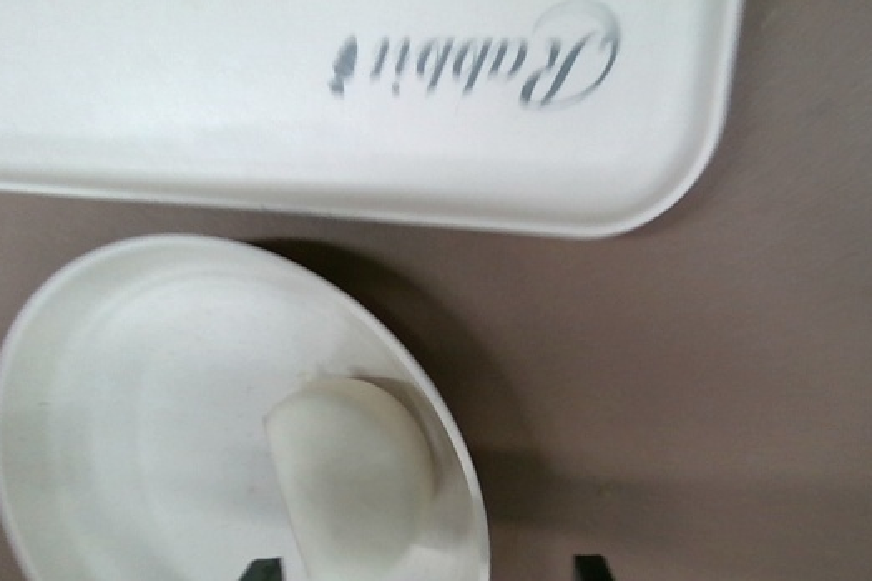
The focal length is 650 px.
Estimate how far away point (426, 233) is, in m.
0.207
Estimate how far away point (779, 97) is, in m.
0.172
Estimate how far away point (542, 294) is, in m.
0.202
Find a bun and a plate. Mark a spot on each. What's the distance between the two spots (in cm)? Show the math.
Bun: pixel (352, 473), depth ~ 22.4 cm
Plate: pixel (120, 444), depth ~ 25.6 cm
Gap across the image ~ 10.0 cm
Depth gap = 25.6 - 22.4 = 3.2 cm
Straight-line distance = sqrt(gap across the image**2 + depth gap**2) = sqrt(10.0**2 + 3.2**2) = 10.5 cm
